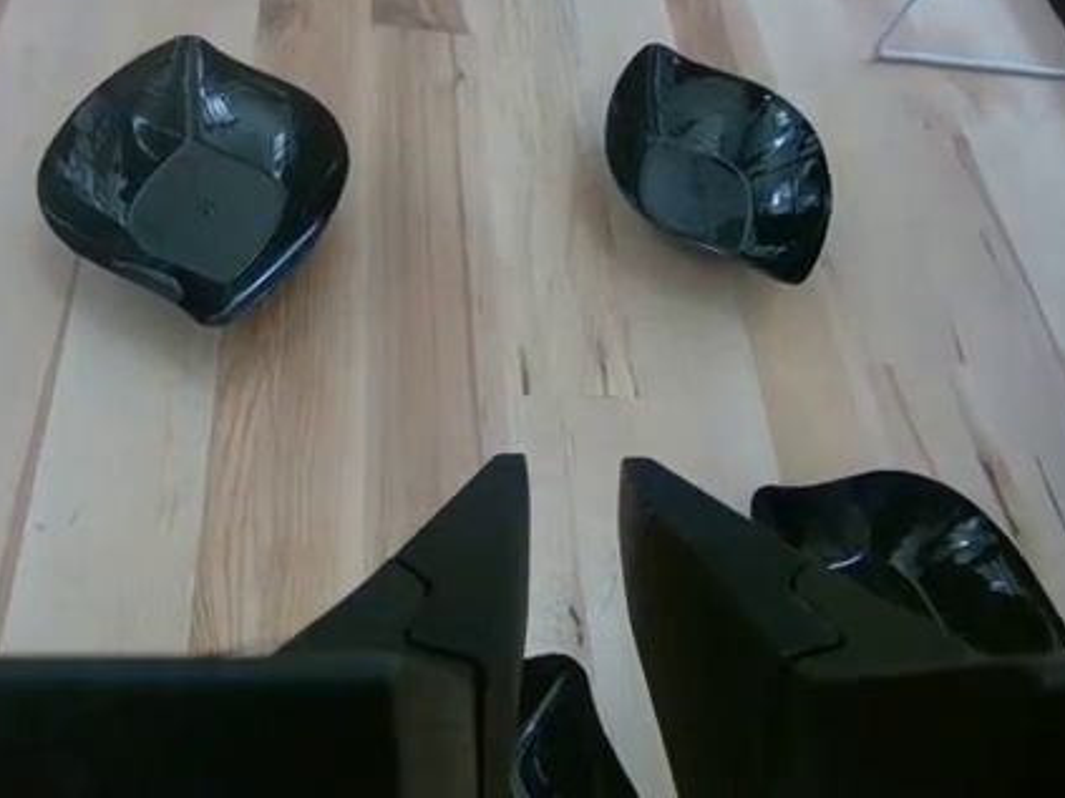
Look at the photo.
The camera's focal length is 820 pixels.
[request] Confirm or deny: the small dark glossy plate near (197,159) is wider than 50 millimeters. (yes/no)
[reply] yes
